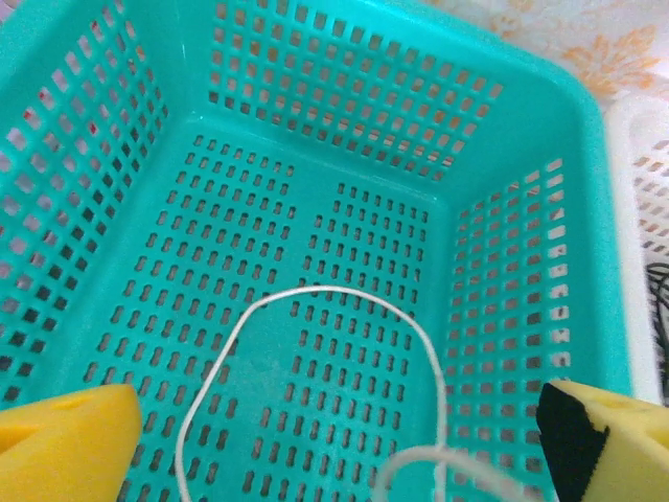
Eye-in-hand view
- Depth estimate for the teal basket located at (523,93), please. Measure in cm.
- 22.5 centimeters, roughly.
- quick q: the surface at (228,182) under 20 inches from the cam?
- yes
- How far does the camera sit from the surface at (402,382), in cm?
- It's roughly 23.7 centimeters from the lens.
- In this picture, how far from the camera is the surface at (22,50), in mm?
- I'd estimate 146 millimeters.
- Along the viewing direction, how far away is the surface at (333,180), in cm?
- Its depth is about 28.0 centimeters.
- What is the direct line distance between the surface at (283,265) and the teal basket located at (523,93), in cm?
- That's roughly 16.6 centimeters.
